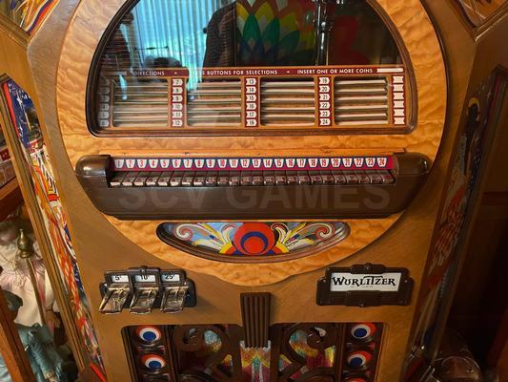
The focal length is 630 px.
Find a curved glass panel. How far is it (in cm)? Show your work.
Pixel: (253, 239)
Edges: (161, 239), (348, 235)
Size in the image = √((348 − 161)² + (239 − 235)²) = 187 px
Physical size ≈ 26.0 cm
Distance = focal length × physical size ÷ size in the image = 630 × 26.0 ÷ 187 = 87.6 cm
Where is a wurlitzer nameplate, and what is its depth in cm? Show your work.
Pixel: (365, 286)
Edges: (317, 287), (413, 284)
Size in the image = √((413 − 317)² + (287 − 284)²) = 96 px
Physical size ≈ 13.5 cm
Distance = focal length × physical size ÷ size in the image = 630 × 13.5 ÷ 96 = 88.6 cm
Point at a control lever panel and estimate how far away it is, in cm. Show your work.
Pixel: (146, 291)
Edges: (100, 291), (194, 290)
Size in the image = √((194 − 100)² + (291 − 290)²) = 94 px
Physical size ≈ 13.3 cm
Distance = focal length × physical size ÷ size in the image = 630 × 13.3 ÷ 94 = 89.1 cm
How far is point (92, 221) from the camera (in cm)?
84.7
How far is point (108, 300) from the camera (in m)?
0.880
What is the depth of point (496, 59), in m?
0.795
